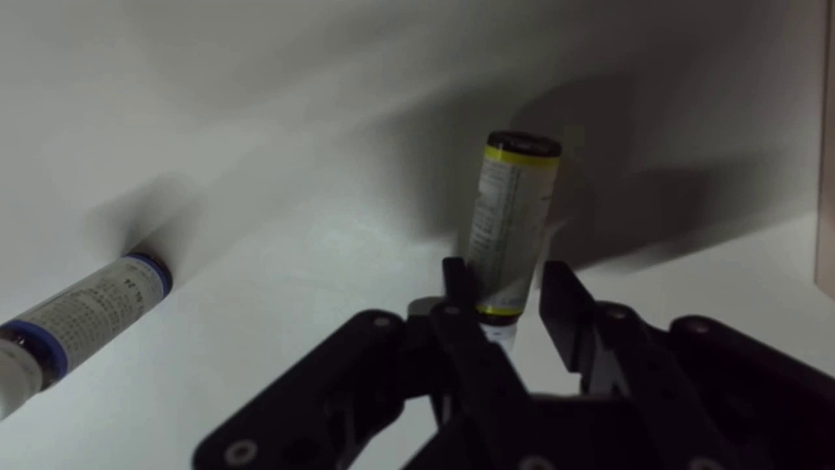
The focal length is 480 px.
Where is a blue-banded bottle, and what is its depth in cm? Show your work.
Position in the image: (92, 310)
Edge pixels: (51, 297), (91, 356)
Apparent size = √((91 − 51)² + (356 − 297)²) = 71 px
True size ≈ 2.4 cm
Depth = focal length × true size / apparent size = 480 × 2.4 / 71 = 16.2 cm
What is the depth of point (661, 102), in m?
0.158
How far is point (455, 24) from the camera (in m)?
0.155
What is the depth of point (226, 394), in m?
0.219
